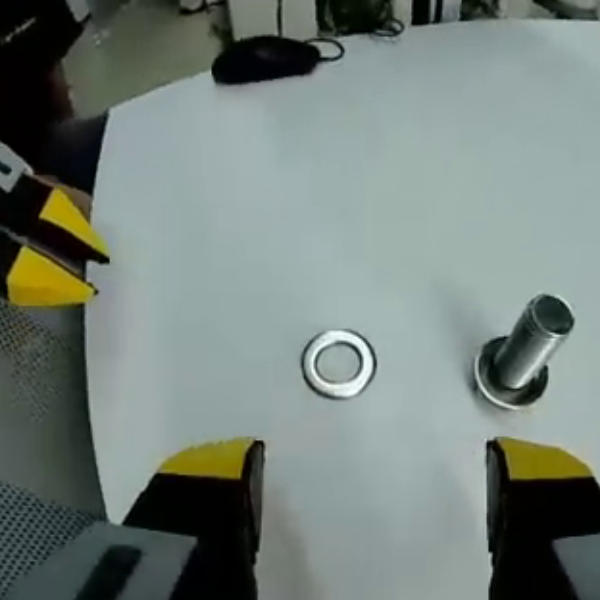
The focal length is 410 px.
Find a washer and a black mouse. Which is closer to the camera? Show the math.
Washer: at (337, 391), depth ≈ 18.6 cm
Black mouse: at (250, 60), depth ≈ 35.4 cm
Depths: 18.6 < 35.4
Closer to the camera: washer
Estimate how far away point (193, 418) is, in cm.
17.9
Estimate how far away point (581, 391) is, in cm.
17.8
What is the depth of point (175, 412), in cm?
18.1
